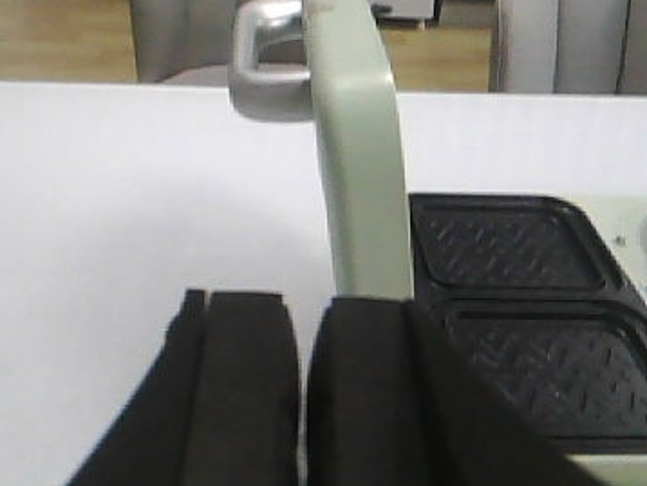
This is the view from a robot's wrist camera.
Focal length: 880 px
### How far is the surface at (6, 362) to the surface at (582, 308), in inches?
13.7 in.

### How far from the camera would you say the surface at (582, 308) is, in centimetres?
52.9 cm.

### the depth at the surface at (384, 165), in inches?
13.3 in.

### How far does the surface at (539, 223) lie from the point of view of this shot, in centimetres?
61.7 cm.

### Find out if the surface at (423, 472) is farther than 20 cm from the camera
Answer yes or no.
No.

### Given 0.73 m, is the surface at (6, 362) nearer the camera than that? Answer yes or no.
Yes.

